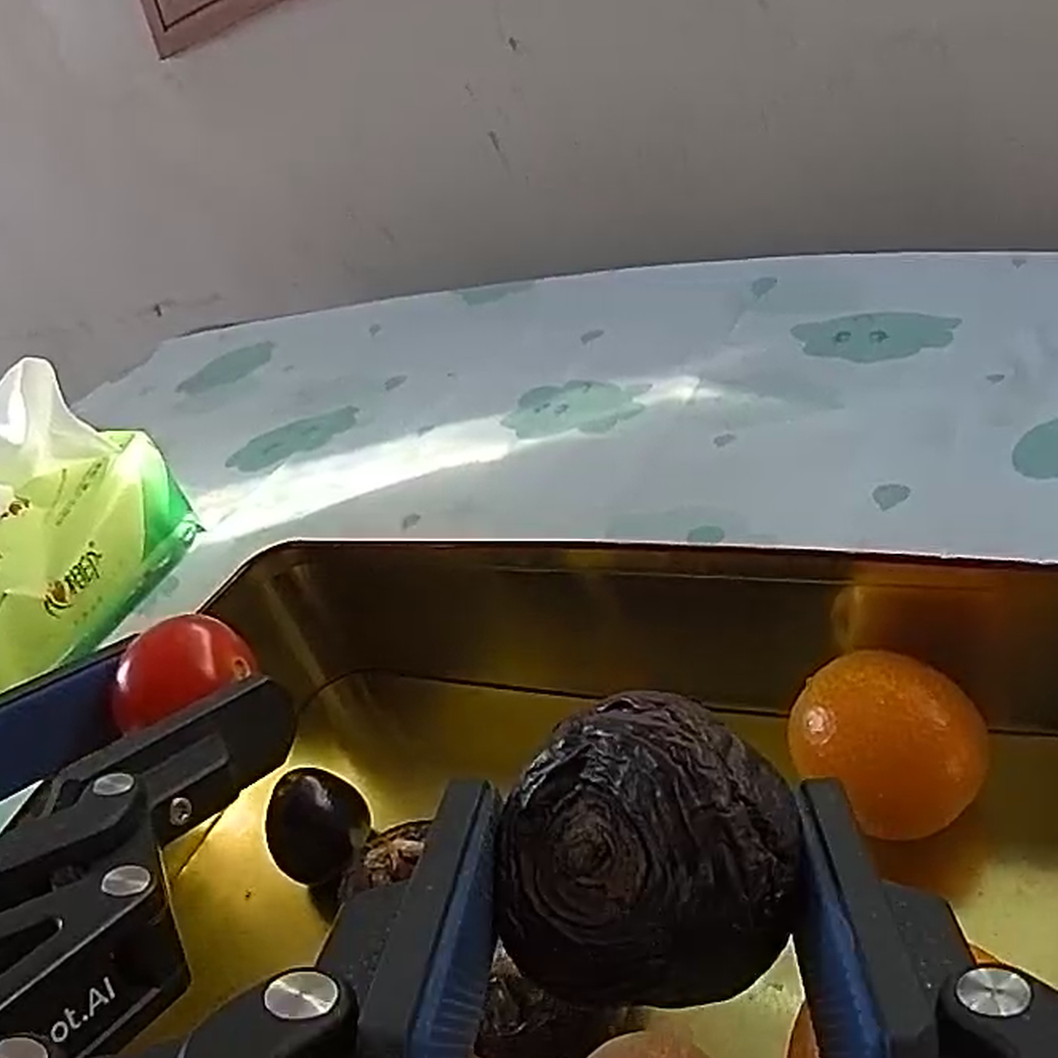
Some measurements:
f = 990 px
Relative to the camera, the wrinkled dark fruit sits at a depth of 0.102 metres.
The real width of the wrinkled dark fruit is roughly 0.035 metres.
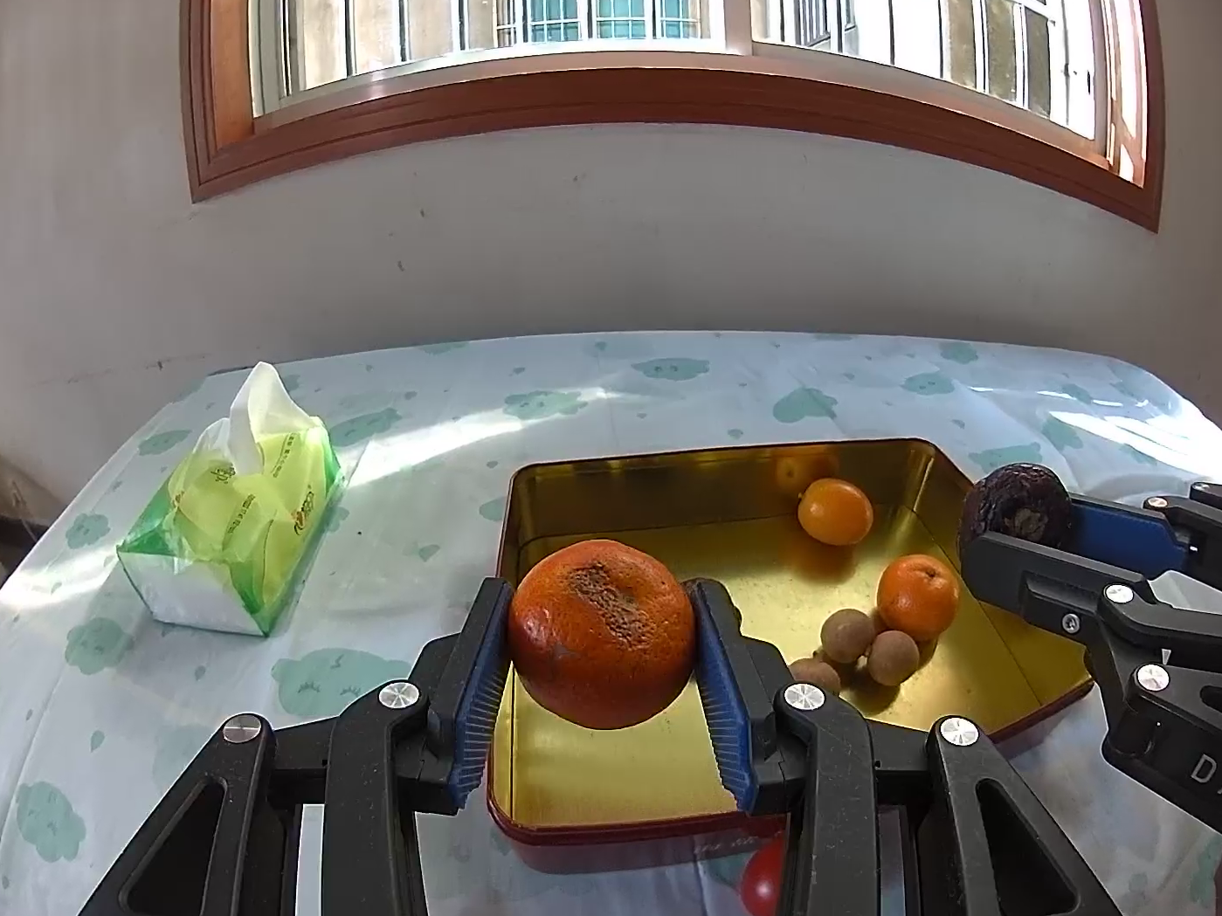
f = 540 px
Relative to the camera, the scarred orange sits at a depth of 0.098 metres.
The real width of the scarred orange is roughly 0.038 metres.
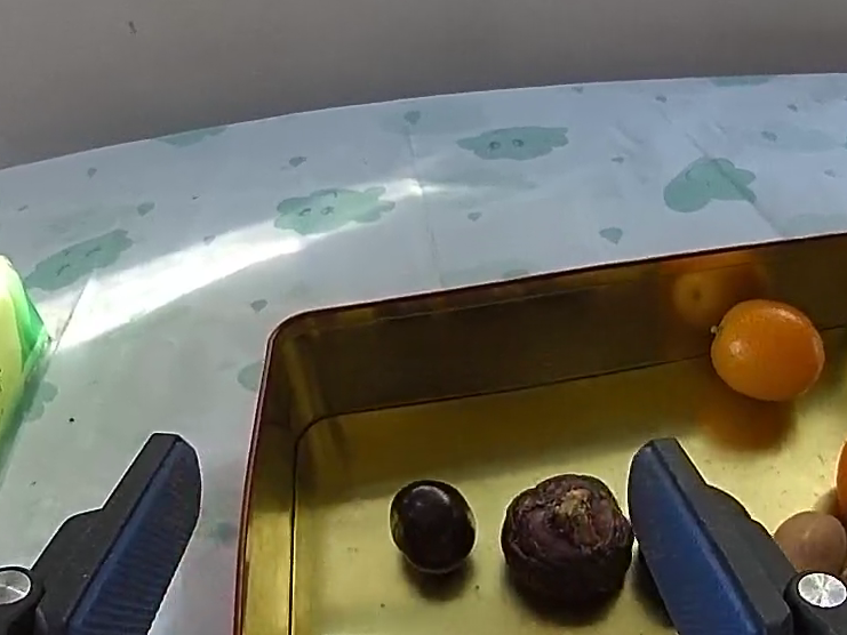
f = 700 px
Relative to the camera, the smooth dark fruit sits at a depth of 0.184 metres.
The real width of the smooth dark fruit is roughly 0.023 metres.
